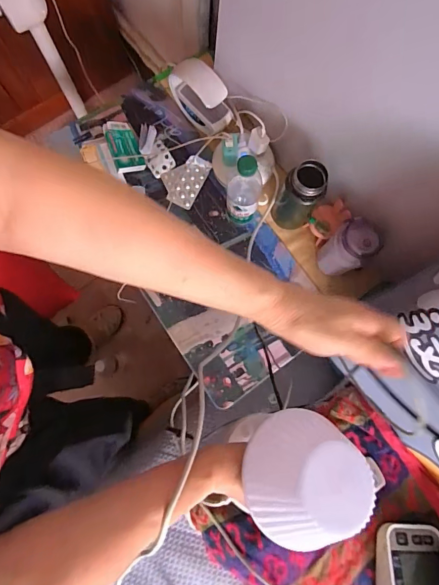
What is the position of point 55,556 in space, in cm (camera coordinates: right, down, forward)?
(-13.9, 21.5, 35.7)

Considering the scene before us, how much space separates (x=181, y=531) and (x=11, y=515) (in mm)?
493

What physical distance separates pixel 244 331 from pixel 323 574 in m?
0.42

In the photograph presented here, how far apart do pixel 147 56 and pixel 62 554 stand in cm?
147.9

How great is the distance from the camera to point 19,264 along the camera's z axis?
3.393ft

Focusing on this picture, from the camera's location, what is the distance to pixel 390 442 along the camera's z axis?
2.437 feet

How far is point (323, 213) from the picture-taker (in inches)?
30.35

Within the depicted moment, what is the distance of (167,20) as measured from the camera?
47.74 inches

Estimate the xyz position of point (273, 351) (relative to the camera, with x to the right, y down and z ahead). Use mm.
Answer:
(104, 97, 766)

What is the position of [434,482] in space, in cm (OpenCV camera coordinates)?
(40.5, 34.0, 77.4)

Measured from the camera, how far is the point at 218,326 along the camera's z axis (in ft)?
2.56

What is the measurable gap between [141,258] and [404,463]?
692 mm

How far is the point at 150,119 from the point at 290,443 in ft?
2.43

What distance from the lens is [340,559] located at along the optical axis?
0.73 meters

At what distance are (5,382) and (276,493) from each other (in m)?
0.29

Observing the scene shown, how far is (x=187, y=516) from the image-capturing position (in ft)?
2.71

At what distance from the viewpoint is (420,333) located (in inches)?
19.61

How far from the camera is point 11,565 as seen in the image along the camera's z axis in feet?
1.11
